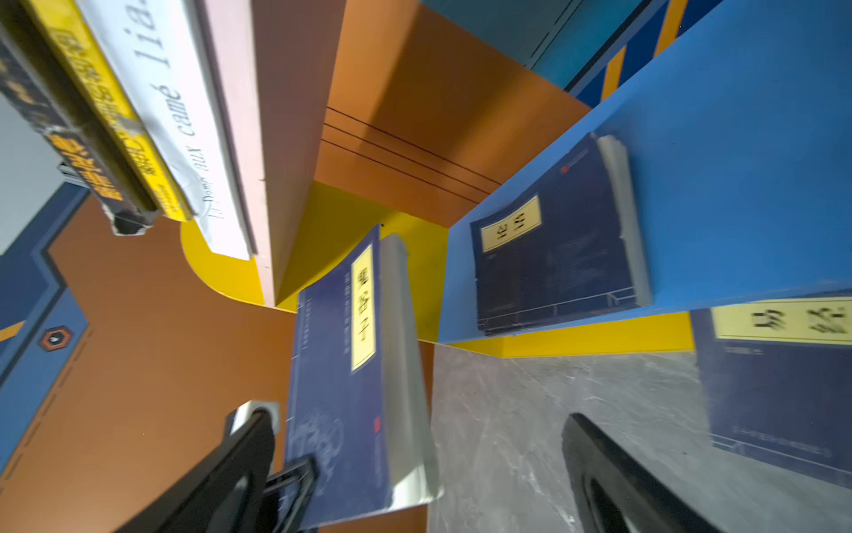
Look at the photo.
(1) Is the yellow label at [501, 232] left or right of the gripper, and by how much?
Solution: right 0.104 m
(2) Which way must you shift to be aligned with the book at [557, 248]: left or right?
Solution: right
(3) Compute the depth of the yellow label at [501, 232] in camera coordinates.
Solution: 0.351 m
